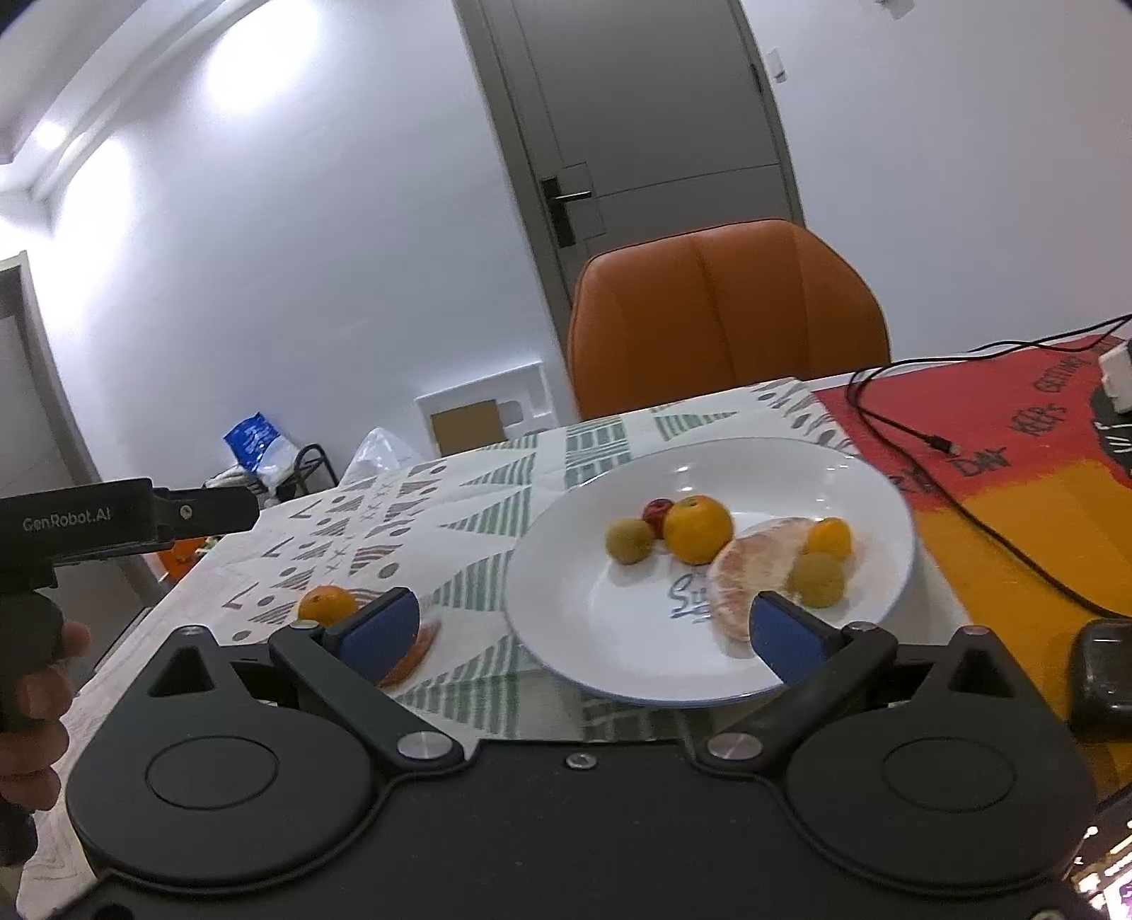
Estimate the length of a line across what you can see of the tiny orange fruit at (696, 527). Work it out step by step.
Real span ≈ 3.7 cm
Opposite edges: (673, 554), (719, 502)
Span in the image = sqrt((719 - 673)^2 + (554 - 502)^2) = 69 px
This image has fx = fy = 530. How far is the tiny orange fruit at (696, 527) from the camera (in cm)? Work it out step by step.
Depth = focal length * real span / span in the image = 530 * 3.7 / 69 = 28.4 cm
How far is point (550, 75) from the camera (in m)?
1.310
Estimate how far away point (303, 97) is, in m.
1.316
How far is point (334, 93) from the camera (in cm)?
131.9
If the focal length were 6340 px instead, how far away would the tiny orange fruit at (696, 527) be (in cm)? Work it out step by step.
Depth = focal length * real span / span in the image = 6340 * 3.7 / 69 = 340.0 cm
